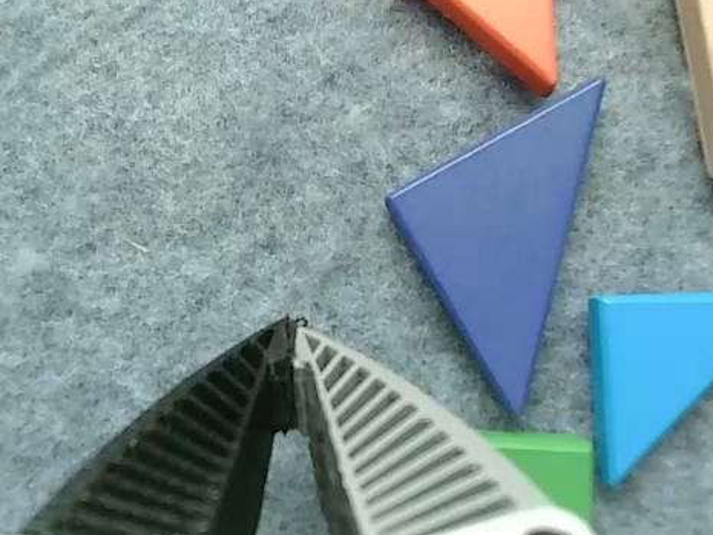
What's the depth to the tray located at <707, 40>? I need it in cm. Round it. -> 13 cm
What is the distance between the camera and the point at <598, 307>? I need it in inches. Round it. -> 5 in
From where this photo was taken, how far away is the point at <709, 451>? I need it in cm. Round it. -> 13 cm
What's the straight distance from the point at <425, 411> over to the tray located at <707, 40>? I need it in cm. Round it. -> 9 cm
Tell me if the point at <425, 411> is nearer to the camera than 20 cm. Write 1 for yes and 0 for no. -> 1
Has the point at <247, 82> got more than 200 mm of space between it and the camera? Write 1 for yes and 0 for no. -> 0
